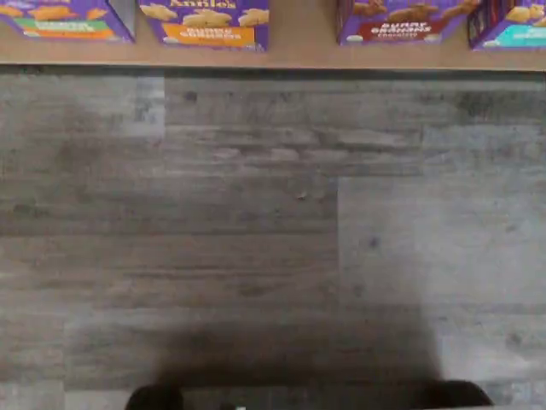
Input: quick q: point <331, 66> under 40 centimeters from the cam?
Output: No
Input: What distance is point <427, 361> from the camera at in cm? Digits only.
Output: 74.3
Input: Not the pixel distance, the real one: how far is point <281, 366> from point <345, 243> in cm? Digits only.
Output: 19.9
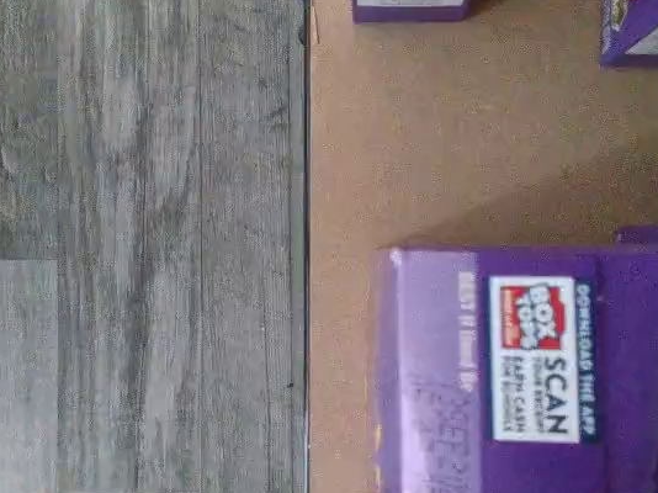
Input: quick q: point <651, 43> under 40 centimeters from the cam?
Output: Yes
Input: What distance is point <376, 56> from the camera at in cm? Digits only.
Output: 31.9
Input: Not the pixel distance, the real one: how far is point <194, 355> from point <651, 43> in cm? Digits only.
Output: 25.8
